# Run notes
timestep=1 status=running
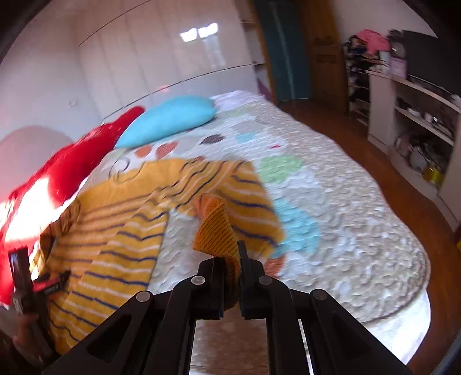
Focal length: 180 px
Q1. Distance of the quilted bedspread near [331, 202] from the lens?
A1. 9.0 inches

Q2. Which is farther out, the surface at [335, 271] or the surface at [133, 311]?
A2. the surface at [335, 271]

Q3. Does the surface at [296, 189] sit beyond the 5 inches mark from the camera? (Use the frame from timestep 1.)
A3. yes

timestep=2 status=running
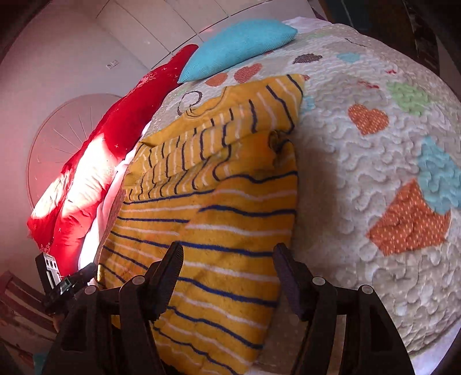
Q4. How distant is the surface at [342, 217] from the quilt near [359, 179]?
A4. 1.7 inches

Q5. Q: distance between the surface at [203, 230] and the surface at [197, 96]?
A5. 18.6 inches

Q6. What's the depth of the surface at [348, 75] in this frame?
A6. 7.7 inches

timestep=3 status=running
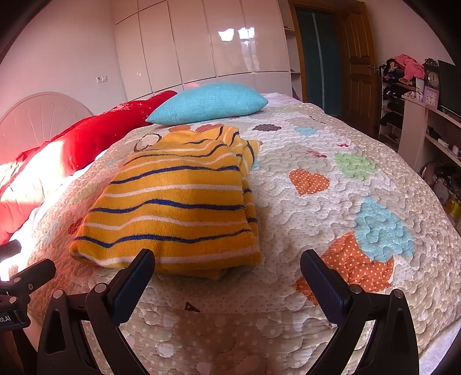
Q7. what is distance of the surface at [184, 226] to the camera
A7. 6.0 inches

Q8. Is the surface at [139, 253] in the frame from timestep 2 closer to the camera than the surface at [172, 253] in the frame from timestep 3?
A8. no

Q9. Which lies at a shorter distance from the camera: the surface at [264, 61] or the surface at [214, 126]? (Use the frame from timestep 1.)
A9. the surface at [214, 126]

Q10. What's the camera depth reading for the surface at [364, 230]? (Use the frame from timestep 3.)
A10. 5.5 inches

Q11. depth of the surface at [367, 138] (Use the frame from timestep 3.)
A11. 11.7 inches

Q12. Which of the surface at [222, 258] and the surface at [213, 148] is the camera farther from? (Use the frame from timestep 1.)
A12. the surface at [213, 148]

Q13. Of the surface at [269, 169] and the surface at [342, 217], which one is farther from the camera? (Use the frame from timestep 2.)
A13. the surface at [269, 169]

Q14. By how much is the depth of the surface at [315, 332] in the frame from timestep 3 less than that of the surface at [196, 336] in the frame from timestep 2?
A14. 2.2 inches

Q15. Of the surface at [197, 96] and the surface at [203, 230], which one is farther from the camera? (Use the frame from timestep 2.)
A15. the surface at [197, 96]

